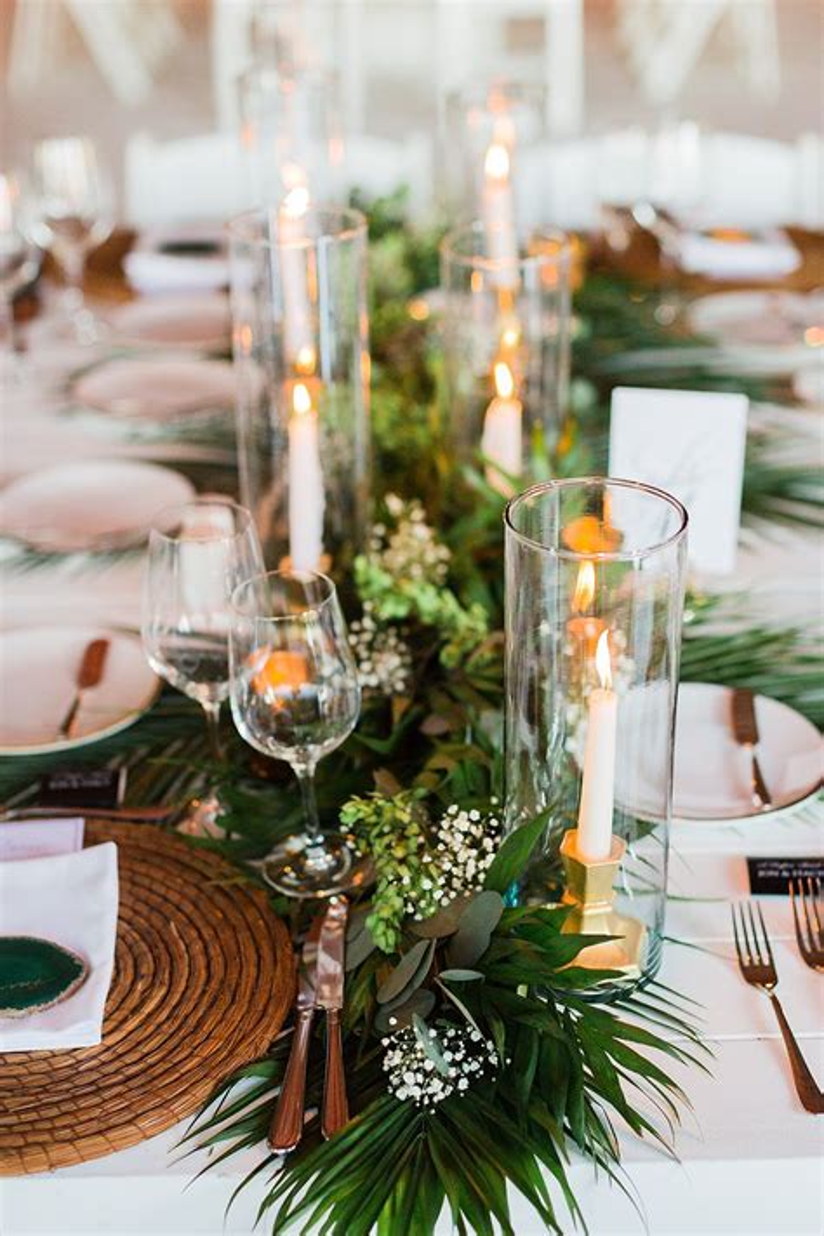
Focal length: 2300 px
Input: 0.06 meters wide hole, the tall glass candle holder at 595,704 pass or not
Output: no
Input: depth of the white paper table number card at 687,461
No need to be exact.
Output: 1.7 meters
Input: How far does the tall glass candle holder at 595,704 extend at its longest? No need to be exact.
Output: 0.3 meters
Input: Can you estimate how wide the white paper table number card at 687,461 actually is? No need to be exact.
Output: 0.1 meters
